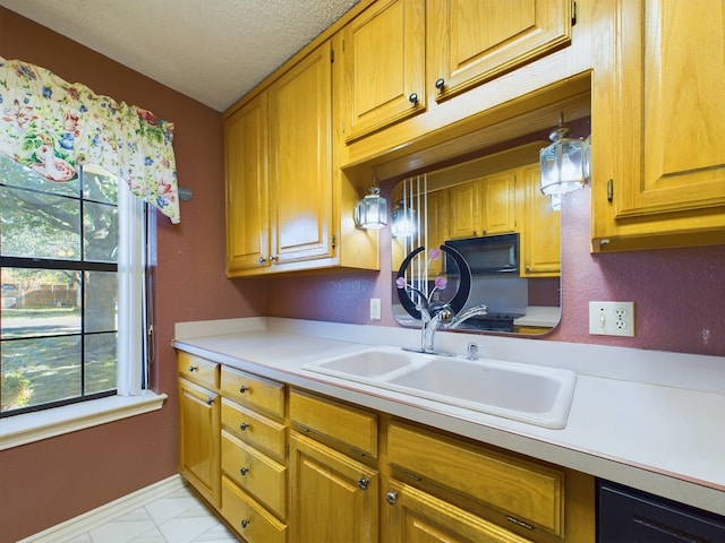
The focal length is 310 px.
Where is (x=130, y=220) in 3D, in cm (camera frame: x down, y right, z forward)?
(-29, -130, 176)

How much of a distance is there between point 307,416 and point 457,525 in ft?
1.78

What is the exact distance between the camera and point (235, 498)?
1.42 meters

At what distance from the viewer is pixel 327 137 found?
1.44m

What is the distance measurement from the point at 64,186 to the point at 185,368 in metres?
1.15

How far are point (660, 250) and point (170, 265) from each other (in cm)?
226

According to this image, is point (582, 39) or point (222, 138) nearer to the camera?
point (582, 39)

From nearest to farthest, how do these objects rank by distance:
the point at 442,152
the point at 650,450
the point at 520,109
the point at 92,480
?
the point at 650,450, the point at 520,109, the point at 442,152, the point at 92,480

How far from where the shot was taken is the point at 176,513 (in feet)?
5.40

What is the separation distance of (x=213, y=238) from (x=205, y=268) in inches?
8.3

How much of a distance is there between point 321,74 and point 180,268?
1373mm

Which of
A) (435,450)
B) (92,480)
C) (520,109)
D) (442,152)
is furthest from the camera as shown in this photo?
(92,480)

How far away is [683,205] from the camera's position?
675 mm

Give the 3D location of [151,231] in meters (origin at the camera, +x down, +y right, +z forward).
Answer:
(-0.24, -1.24, 1.85)

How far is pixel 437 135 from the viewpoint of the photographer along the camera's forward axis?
1120 millimetres

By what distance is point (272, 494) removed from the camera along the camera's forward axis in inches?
48.2

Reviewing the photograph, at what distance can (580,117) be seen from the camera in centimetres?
106

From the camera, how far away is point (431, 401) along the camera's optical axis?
2.70ft

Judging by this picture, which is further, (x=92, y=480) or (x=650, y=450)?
(x=92, y=480)

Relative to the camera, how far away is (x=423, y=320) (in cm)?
136

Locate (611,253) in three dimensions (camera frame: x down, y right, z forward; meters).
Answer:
(-0.06, 0.81, 1.03)

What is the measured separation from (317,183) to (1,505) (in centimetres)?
194

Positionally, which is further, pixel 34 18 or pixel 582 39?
pixel 34 18
